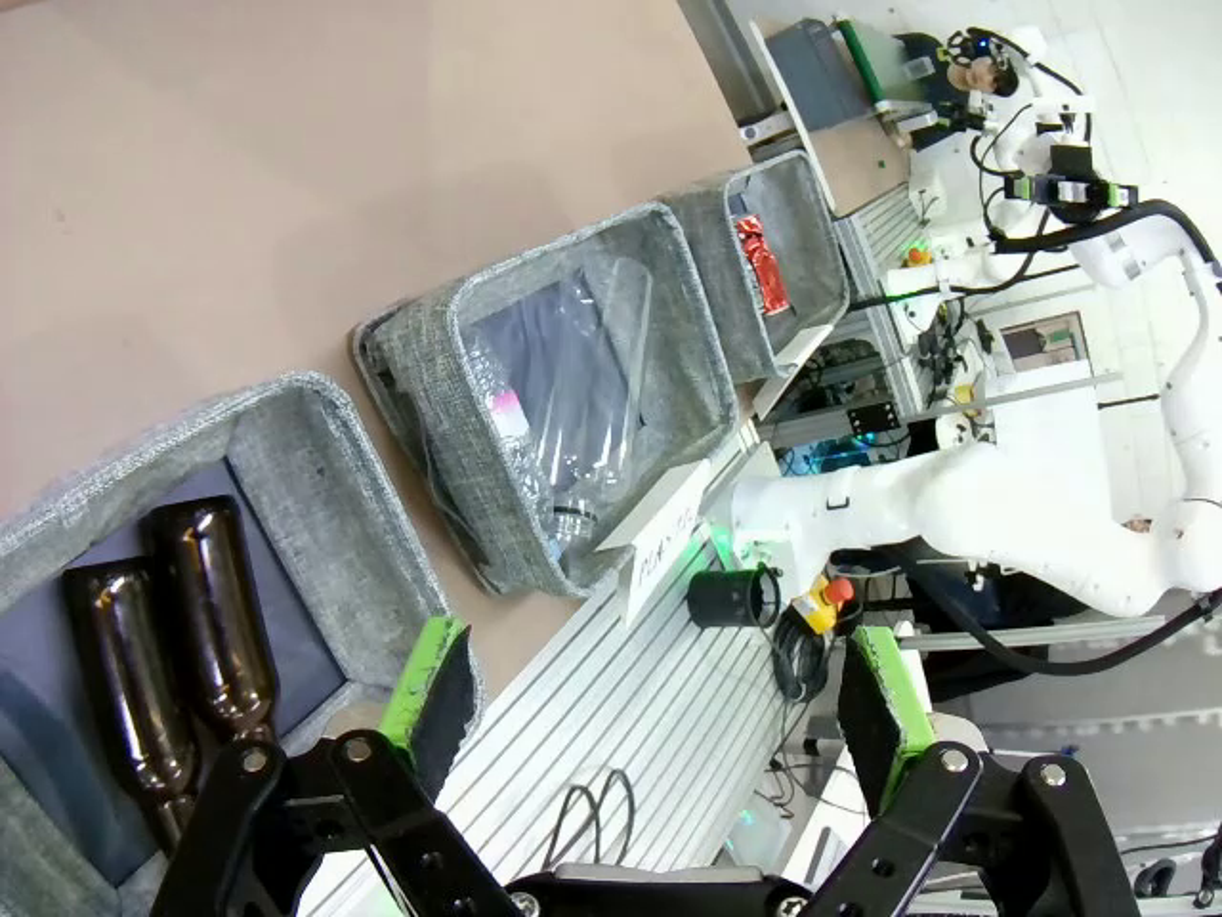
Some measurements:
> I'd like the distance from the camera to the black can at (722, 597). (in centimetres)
90.1
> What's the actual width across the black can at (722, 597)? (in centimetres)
7.2
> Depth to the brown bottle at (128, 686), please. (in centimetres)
27.7
